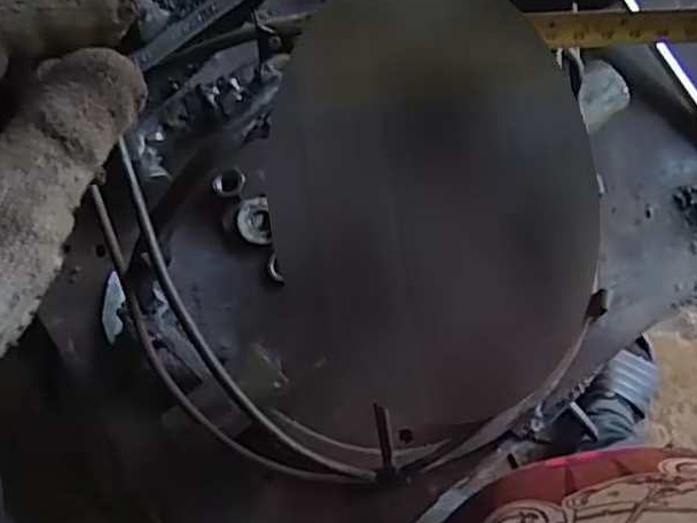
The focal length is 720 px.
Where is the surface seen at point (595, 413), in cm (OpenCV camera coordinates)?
(38.0, 23.3, 111.3)

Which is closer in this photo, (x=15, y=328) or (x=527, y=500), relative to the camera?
(x=15, y=328)

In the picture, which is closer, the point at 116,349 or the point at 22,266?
the point at 22,266

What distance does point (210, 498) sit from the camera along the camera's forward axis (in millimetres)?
390

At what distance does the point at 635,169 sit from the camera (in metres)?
0.395

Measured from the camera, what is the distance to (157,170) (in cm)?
41.4

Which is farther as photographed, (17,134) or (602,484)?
(602,484)

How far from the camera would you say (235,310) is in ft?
1.352

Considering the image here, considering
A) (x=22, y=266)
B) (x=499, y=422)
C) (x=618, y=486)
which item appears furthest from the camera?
(x=499, y=422)

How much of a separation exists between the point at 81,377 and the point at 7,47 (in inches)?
9.94

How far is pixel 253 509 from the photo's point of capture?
39.0 centimetres

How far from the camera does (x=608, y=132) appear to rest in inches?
15.66

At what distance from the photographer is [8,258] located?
202mm

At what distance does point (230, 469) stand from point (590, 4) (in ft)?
1.075

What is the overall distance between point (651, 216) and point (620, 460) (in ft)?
0.474

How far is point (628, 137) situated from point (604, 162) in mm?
19

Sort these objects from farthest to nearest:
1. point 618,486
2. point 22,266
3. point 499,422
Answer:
point 499,422
point 618,486
point 22,266

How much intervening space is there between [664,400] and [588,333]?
0.907 meters

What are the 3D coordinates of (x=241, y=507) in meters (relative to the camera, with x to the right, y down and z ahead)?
(-0.058, 0.133, 0.390)

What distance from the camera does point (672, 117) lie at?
0.396 m

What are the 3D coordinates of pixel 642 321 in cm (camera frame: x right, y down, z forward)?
(15.6, 3.2, 38.4)

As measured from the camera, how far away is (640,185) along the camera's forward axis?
39.4cm
